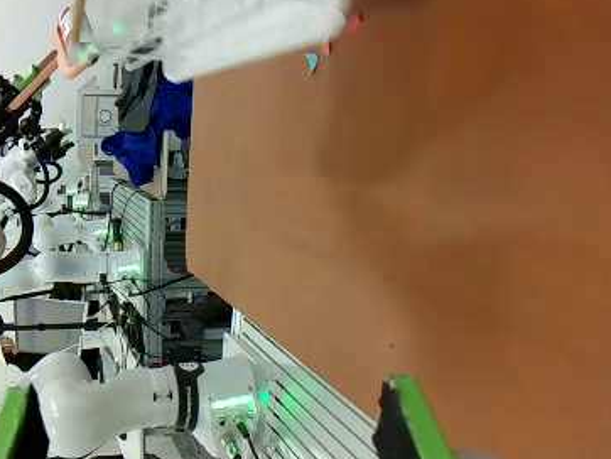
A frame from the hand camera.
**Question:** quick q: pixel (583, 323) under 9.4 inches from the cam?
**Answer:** no

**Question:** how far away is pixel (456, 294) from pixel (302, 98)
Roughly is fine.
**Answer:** 16 inches

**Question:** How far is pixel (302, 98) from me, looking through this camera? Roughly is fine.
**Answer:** 32 inches

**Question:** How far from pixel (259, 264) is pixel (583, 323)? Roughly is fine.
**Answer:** 24 inches

